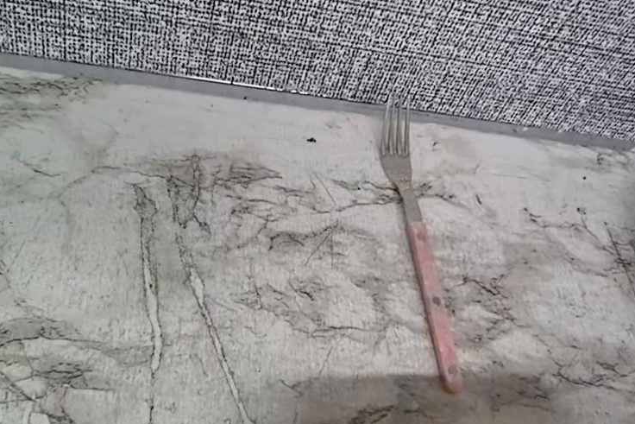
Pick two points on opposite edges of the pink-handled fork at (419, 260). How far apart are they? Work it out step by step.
True span ≈ 21.4 cm
Edge pixels: (387, 104), (447, 391)
Apparent span = √((447 − 387)² + (391 − 104)²) = 293 px
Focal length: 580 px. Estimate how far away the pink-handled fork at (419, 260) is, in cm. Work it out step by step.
Distance = focal length × true span / apparent span = 580 × 21.4 / 293 = 42.4 cm
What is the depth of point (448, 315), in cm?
39.4
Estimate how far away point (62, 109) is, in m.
0.408
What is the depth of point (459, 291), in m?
0.408
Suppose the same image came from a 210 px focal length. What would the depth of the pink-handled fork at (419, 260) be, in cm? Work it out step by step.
Distance = focal length × true span / apparent span = 210 × 21.4 / 293 = 15.3 cm
